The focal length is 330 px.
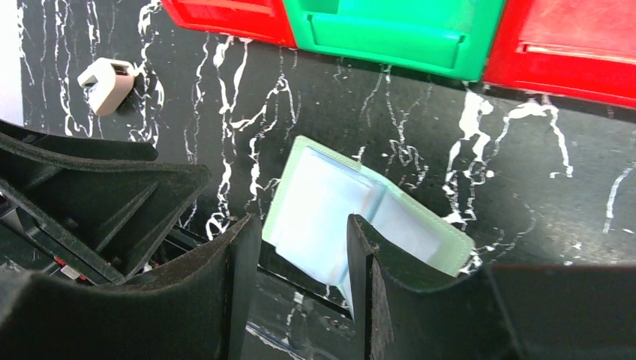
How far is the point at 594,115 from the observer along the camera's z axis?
186mm

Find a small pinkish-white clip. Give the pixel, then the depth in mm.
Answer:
[106,74], 330 mm

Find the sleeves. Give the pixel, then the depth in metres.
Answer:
(331,202), 0.252 metres

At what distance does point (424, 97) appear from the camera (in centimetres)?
22.5

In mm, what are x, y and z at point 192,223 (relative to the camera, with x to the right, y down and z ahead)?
(-135, 42, 347)

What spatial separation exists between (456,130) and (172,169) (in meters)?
0.182

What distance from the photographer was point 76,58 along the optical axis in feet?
1.273

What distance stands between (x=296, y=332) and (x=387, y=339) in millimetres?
273

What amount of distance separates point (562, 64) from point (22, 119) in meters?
0.633

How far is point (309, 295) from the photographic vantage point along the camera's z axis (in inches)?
11.82

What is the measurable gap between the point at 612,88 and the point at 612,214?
79mm

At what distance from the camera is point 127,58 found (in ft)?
1.144

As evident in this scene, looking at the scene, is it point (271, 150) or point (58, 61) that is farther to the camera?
point (58, 61)

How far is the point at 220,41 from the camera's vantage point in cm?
29.1

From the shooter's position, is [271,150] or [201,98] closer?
[271,150]

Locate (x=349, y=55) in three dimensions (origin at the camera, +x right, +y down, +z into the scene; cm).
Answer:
(2.0, -8.3, 21.1)

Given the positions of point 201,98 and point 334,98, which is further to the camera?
point 201,98

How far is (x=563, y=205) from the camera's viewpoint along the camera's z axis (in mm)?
199

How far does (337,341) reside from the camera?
294 mm
